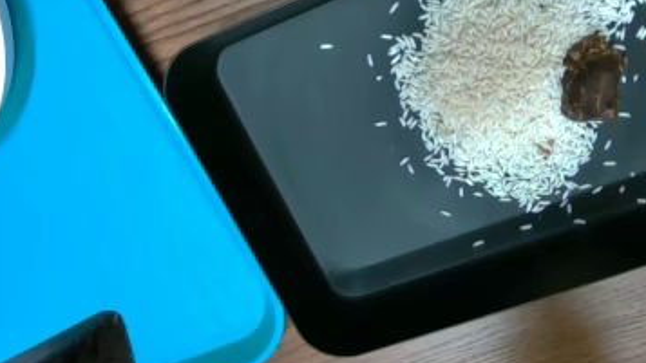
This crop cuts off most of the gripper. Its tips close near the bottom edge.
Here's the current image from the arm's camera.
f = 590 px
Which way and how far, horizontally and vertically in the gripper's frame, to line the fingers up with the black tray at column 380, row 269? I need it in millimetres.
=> 18 millimetres left / 149 millimetres down
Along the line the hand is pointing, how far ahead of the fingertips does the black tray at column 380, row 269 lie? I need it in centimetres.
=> about 21.2 centimetres
